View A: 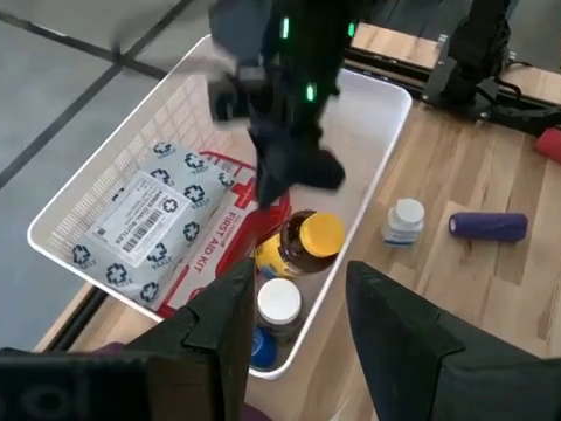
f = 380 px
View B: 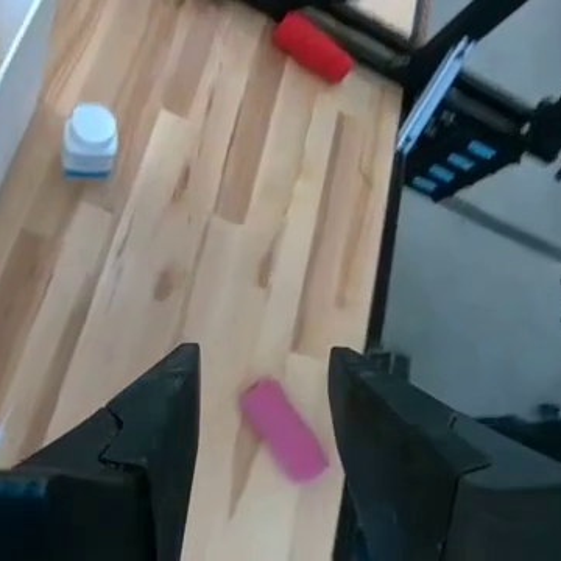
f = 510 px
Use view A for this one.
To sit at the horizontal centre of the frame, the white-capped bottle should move left.
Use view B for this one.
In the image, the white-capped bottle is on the left.
